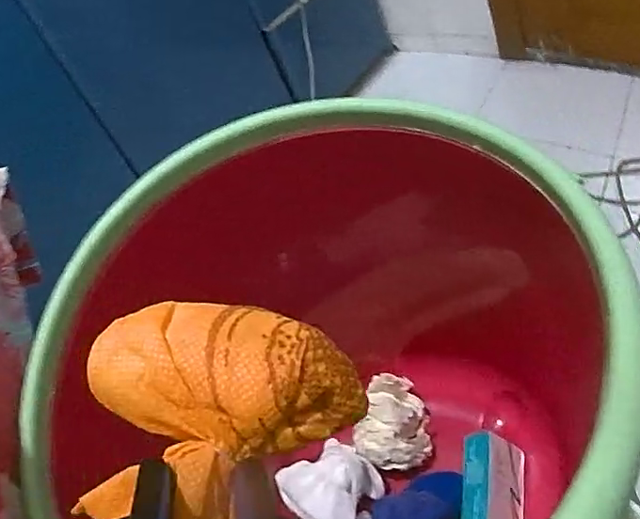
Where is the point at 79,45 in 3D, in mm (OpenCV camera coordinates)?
(-334, -324, 755)

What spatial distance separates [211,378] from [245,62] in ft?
3.27

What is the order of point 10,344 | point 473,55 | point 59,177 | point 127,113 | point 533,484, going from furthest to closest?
point 473,55 → point 127,113 → point 59,177 → point 533,484 → point 10,344

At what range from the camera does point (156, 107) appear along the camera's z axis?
893mm

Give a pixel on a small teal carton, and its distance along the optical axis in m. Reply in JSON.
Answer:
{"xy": [489, 500], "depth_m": 0.314}

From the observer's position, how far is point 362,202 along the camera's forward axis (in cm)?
29.0

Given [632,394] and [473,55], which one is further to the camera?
[473,55]

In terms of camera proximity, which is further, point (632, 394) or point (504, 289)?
point (504, 289)

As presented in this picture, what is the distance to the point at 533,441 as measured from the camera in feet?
1.17

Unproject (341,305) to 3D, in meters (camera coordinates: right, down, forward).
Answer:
(0.013, 0.028, 0.354)

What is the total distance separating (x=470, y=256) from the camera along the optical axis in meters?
0.29

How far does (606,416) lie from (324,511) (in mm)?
263

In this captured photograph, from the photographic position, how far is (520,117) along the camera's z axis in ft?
3.59

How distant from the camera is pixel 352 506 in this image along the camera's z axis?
353mm

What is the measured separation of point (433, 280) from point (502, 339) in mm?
60

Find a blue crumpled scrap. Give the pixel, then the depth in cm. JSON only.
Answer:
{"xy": [414, 518], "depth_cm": 33.6}

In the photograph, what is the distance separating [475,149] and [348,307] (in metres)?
0.16

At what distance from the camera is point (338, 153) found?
10.62 inches

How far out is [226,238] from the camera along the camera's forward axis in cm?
29.9
